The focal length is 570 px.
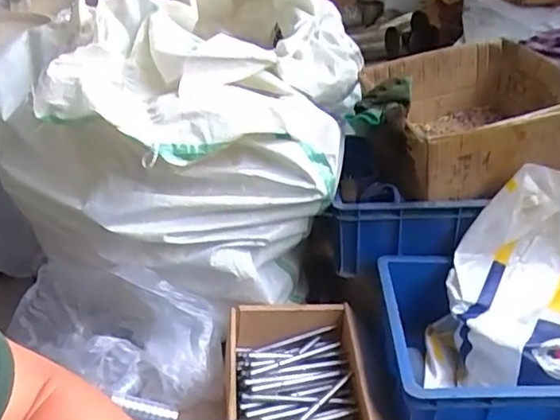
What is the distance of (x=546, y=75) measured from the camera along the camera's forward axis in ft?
3.111

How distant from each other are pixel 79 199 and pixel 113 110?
0.166m

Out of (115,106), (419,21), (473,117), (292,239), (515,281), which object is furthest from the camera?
(419,21)

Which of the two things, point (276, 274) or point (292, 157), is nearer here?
point (292, 157)

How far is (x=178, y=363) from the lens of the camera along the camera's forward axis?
0.860 meters

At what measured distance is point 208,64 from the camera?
0.796 metres

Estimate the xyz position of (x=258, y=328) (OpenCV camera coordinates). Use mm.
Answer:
(-36, 196, 944)

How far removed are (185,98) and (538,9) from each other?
829 mm

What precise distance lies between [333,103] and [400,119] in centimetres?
20.2

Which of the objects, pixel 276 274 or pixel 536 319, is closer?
pixel 536 319

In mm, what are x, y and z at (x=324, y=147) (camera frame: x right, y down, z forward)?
(68, -96, 866)

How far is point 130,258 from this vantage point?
2.931ft

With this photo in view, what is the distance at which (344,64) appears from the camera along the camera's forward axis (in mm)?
1007

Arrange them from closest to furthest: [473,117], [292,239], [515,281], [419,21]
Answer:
[515,281] → [292,239] → [473,117] → [419,21]

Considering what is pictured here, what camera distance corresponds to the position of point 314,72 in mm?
997

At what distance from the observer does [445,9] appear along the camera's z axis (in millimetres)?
1505

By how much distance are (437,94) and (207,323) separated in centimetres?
61.6

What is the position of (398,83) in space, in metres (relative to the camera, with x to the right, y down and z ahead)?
(0.188, -0.200, 0.891)

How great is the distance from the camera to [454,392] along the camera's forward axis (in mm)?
687

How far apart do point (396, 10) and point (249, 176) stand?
1.131 m

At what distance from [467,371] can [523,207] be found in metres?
0.260

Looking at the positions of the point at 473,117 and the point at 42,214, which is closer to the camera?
the point at 42,214

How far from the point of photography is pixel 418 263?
0.915 m
